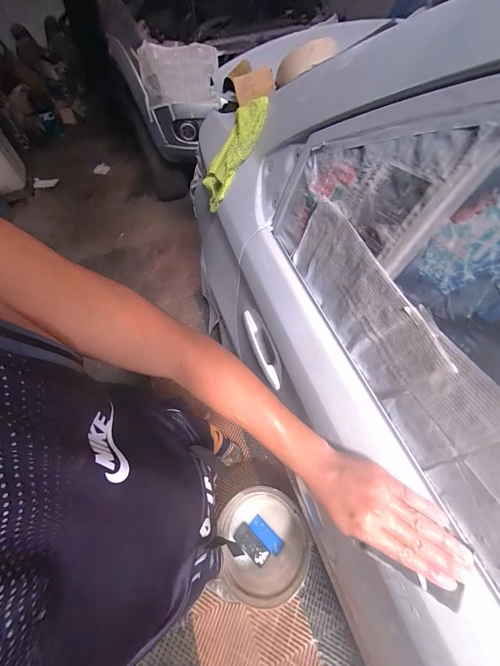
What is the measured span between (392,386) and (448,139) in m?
0.284

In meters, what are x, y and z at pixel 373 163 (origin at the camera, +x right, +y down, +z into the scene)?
(0.164, -0.226, 0.337)

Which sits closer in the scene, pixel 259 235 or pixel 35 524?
pixel 35 524

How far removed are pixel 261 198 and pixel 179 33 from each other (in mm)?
1492

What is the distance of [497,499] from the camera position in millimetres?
251

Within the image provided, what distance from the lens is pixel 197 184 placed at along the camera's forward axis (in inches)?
42.12

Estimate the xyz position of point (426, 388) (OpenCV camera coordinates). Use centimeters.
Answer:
(20.6, 6.4, 29.8)

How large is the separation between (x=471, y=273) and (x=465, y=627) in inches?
14.37

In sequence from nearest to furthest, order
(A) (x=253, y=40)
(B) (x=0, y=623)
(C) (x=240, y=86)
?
1. (B) (x=0, y=623)
2. (C) (x=240, y=86)
3. (A) (x=253, y=40)

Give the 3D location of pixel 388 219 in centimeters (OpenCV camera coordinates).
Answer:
(17.5, -14.4, 32.2)

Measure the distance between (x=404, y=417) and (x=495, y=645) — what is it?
0.220 m

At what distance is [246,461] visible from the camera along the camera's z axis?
1.233m

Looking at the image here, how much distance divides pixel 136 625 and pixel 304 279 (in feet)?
1.684

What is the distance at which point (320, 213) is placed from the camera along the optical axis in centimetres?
42.2

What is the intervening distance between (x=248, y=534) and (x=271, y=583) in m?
0.161

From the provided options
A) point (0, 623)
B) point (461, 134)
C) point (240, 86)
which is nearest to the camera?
point (0, 623)

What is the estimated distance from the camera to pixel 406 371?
31.7cm

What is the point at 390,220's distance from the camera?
0.320 m

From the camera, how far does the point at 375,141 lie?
0.334 metres

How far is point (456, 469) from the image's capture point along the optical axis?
0.282 meters

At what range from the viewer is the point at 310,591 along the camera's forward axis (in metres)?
0.975

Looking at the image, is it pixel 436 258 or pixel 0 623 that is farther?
pixel 436 258
